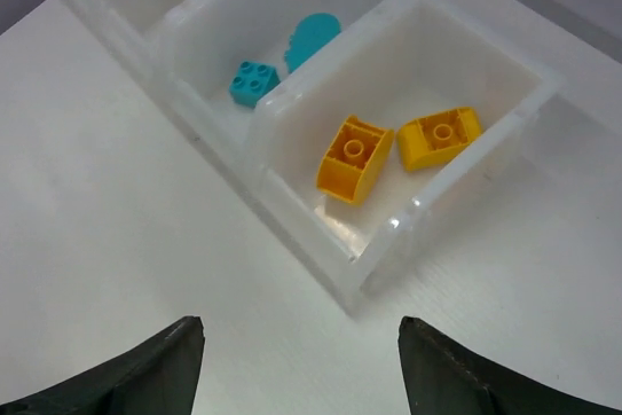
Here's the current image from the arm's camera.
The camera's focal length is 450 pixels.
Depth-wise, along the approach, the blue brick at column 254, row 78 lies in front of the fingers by 11 inches.
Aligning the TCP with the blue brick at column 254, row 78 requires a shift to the left.
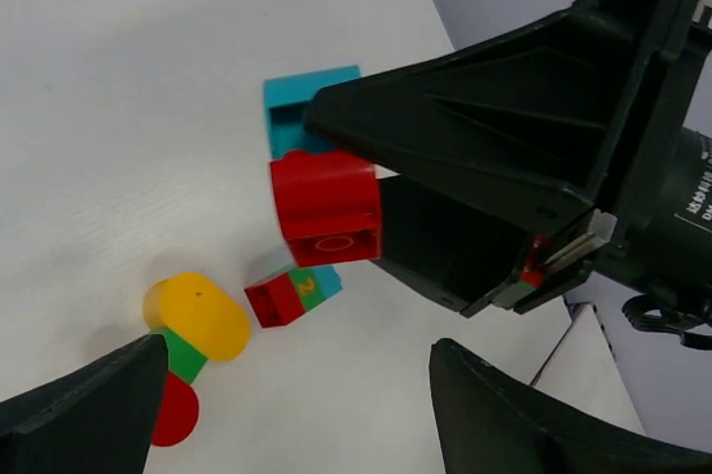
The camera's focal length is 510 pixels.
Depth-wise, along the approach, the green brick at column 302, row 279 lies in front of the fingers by 6 inches.
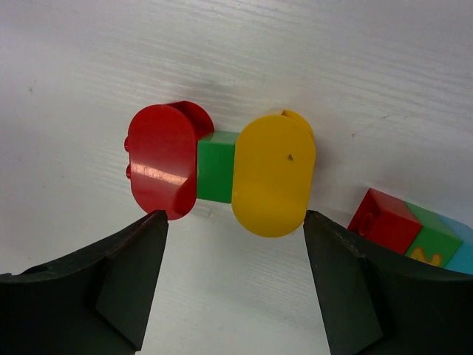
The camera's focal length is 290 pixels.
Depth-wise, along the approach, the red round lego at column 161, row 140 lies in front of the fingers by 1 inch.
